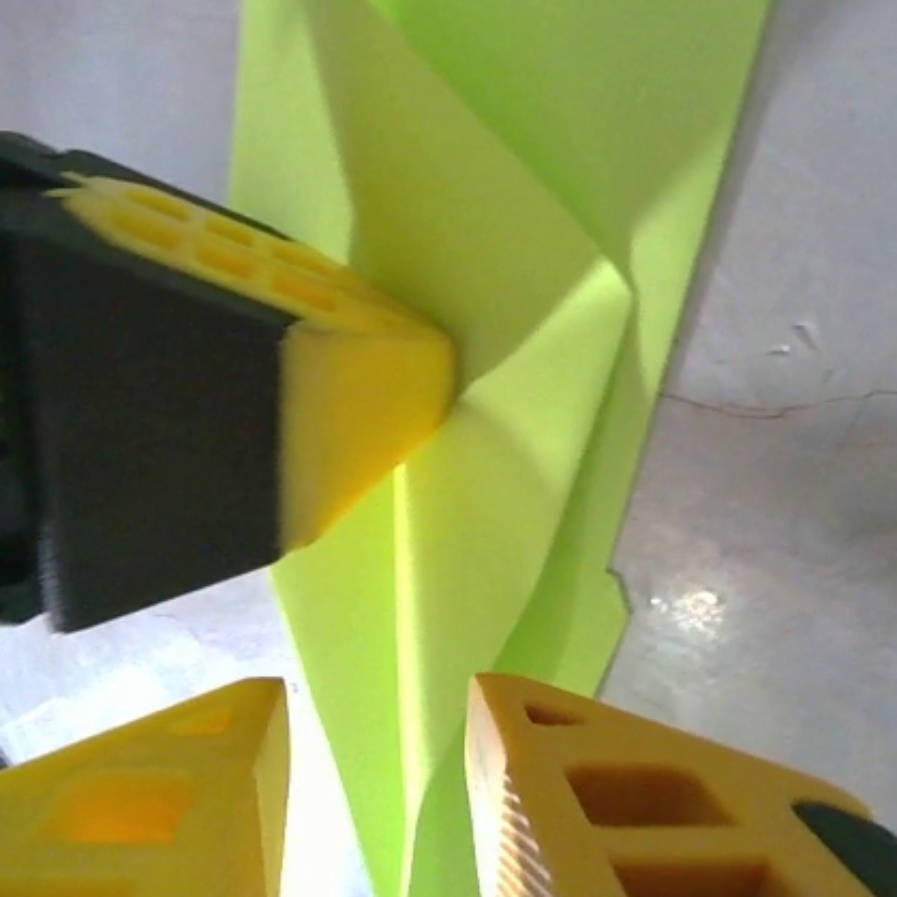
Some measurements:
What's the camera depth reading for the paper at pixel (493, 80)? I need it in mm. Answer in a sentence.
The camera is 121 mm from the paper.
To center the gripper on the paper, go left or right? Answer in a sentence.
That's right.
In the wrist-mounted camera's picture, how far above or below the tool's aim does the paper appear? I need it in mm. Answer in a sentence.
Nudge it 61 mm up.
